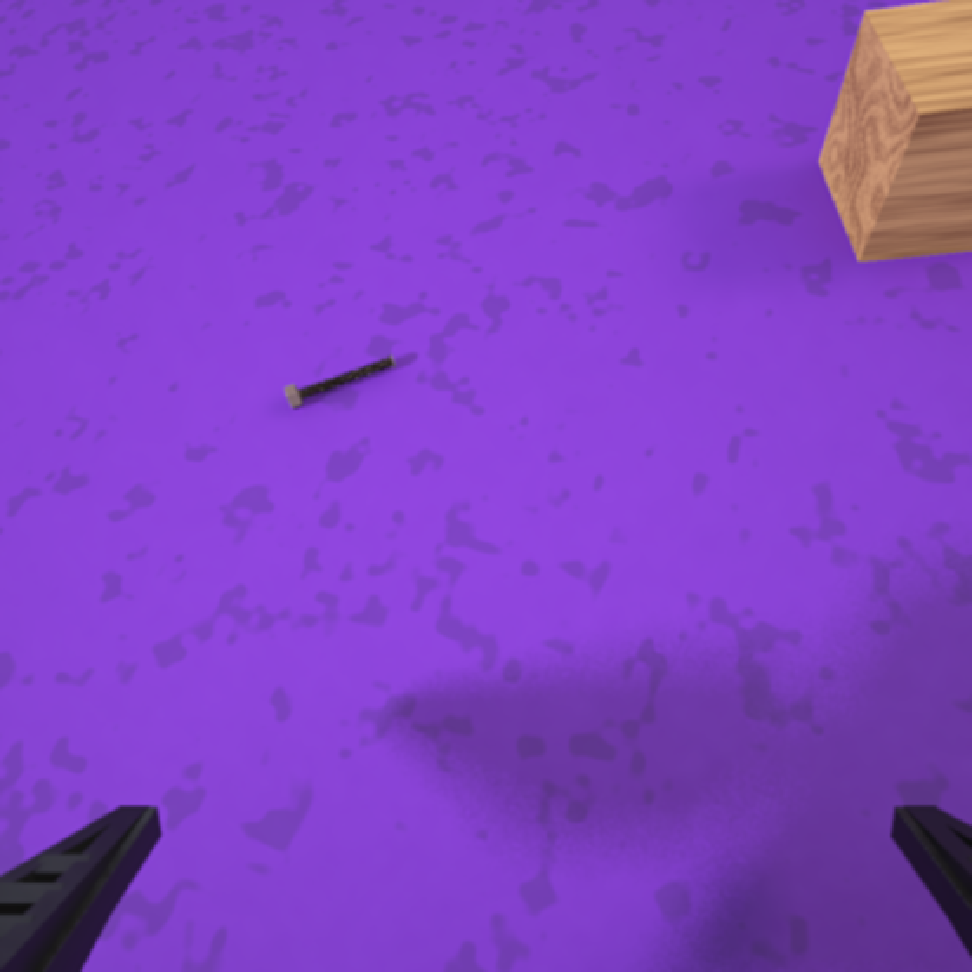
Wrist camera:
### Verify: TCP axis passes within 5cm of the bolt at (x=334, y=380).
No.

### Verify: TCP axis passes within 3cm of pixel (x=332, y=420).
No.

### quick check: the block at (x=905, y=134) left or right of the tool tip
right

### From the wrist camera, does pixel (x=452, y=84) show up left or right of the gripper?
left

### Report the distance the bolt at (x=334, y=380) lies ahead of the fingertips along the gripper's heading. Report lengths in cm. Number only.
7.6

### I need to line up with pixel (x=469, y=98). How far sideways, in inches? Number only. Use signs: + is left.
0.5

